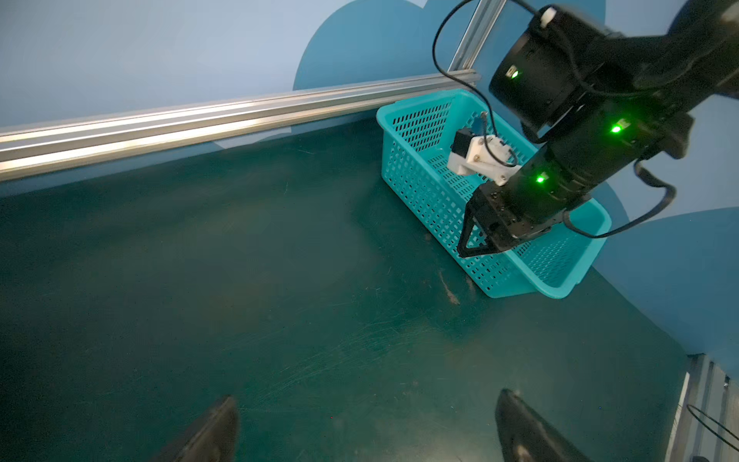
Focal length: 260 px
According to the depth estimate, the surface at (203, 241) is 12.3 inches from the camera.
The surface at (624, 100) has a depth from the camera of 6.9 inches.
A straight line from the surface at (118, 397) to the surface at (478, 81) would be 30.3 inches long.
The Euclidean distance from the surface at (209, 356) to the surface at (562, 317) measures 19.6 inches.
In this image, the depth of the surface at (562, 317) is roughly 16.3 inches.
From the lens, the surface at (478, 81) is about 23.5 inches away.
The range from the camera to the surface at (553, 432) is 2.8 inches.
